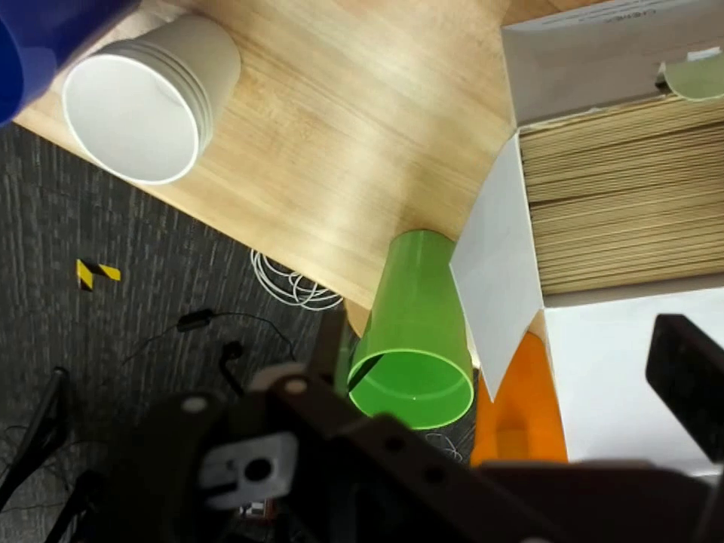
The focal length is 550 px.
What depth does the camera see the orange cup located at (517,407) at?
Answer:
46.6 centimetres
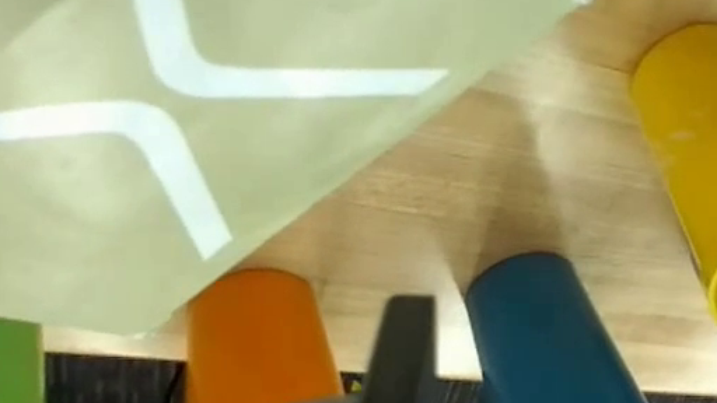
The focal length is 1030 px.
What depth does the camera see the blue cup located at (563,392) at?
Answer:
47.9 centimetres
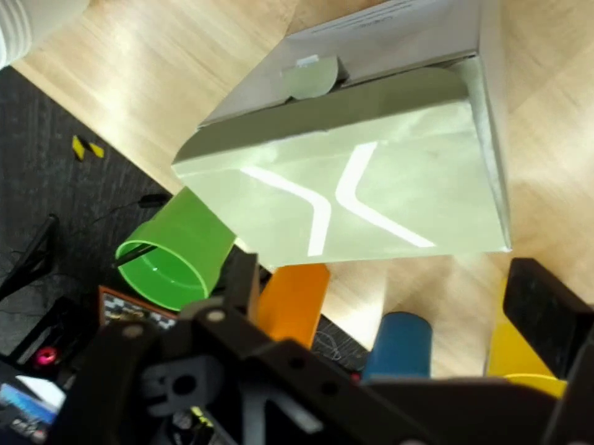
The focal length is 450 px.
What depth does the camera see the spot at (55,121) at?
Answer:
193.4 centimetres
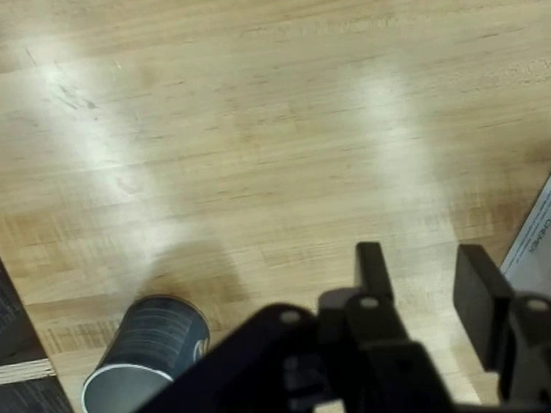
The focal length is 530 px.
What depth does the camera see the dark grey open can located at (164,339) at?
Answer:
40.9 centimetres
